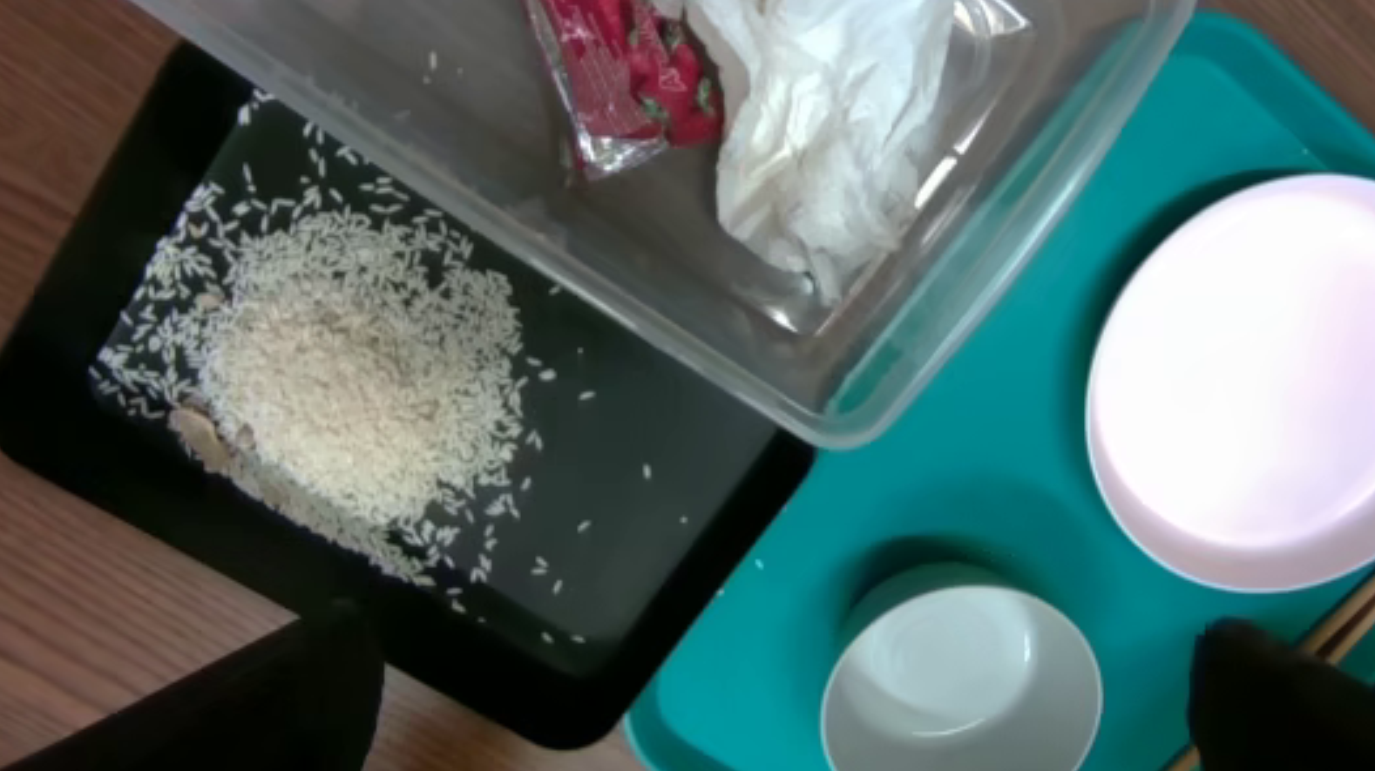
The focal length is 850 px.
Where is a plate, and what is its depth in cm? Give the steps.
Pixel: (1295, 364)
Endpoints: (1293, 179), (1293, 586)
Span in pixels = 586 - 179 = 407 px
Real span ≈ 18.8 cm
Distance from the camera = focal length * real span / span in pixels = 850 * 18.8 / 407 = 39.3 cm
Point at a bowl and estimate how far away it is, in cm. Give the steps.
Pixel: (963, 686)
Endpoints: (827, 691), (1099, 691)
Span in pixels = 1099 - 827 = 272 px
Real span ≈ 11.9 cm
Distance from the camera = focal length * real span / span in pixels = 850 * 11.9 / 272 = 37.2 cm
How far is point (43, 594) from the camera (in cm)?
37.2
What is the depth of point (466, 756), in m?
0.404
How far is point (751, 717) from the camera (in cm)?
40.7
